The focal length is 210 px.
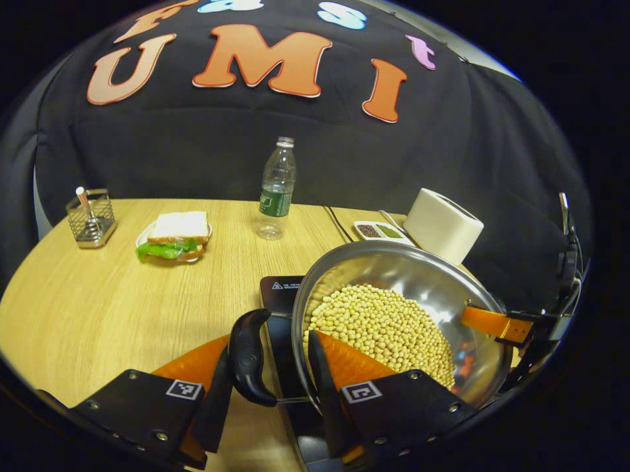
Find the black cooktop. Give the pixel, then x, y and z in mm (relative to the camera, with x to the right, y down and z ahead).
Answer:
(282,292), at (-37, 76, 239)

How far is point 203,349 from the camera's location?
104 millimetres

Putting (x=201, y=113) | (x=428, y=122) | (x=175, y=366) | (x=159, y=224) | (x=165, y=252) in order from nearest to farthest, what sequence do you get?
(x=175, y=366) → (x=165, y=252) → (x=159, y=224) → (x=201, y=113) → (x=428, y=122)

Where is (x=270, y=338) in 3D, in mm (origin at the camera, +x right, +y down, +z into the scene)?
(-40, 113, 178)

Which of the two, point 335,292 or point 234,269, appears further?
point 234,269

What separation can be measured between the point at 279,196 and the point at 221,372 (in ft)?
1.08

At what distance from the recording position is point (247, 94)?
0.40 m

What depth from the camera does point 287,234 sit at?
1.504 ft

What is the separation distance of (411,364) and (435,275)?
0.475ft

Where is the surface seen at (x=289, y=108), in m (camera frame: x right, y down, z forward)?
(-0.048, -0.387, 0.462)

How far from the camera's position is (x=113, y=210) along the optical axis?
35.6 centimetres

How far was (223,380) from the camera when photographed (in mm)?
76

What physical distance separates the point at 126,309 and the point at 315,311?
9.99 inches

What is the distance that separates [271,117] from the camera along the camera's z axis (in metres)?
0.46

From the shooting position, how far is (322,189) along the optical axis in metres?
0.64

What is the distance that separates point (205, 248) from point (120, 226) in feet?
0.76

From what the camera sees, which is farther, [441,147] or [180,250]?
[441,147]

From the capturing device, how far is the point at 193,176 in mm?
488
